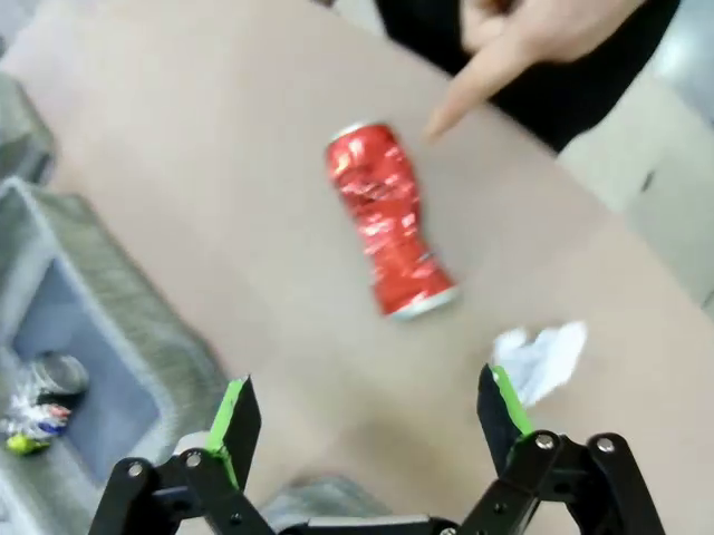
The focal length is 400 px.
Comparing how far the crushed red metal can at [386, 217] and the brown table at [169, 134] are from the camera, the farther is the brown table.
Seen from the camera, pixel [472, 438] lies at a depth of 25.9 centimetres.
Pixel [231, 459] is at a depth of 10.3 centimetres.
